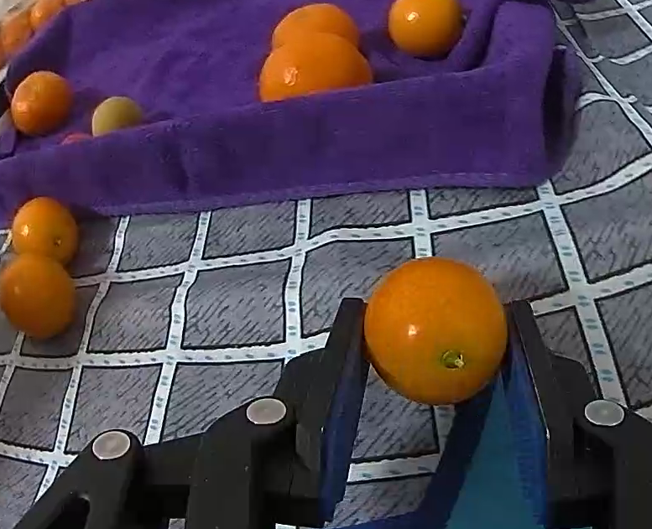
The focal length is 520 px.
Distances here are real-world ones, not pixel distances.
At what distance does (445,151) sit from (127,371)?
0.13 meters

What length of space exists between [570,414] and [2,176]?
24.7cm

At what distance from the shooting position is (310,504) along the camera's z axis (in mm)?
72

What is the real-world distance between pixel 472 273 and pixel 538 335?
0.064 ft

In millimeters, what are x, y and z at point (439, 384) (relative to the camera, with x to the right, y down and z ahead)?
(22, 24, 100)

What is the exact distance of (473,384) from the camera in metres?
0.10

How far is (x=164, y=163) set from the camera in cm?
18.8

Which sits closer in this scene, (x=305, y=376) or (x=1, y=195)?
(x=305, y=376)

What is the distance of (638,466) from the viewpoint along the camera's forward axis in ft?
0.20

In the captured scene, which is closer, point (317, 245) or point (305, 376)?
point (305, 376)

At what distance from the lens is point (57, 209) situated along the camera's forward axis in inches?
7.81

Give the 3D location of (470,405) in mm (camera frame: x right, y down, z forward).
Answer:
(35, 36, 124)

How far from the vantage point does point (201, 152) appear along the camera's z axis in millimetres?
182

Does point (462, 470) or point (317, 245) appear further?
point (317, 245)

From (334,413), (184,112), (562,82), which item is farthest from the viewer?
(184,112)

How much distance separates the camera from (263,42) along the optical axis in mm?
266

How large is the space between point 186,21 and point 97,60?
0.07 meters

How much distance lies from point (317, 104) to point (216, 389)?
0.09m

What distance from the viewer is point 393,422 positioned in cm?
12.8

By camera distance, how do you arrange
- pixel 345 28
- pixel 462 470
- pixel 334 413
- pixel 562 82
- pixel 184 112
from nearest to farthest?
pixel 334 413
pixel 462 470
pixel 562 82
pixel 345 28
pixel 184 112

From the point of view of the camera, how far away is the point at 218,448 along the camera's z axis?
0.08m

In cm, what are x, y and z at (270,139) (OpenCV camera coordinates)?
(-2.0, -4.2, 17.3)

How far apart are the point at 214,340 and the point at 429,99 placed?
102mm
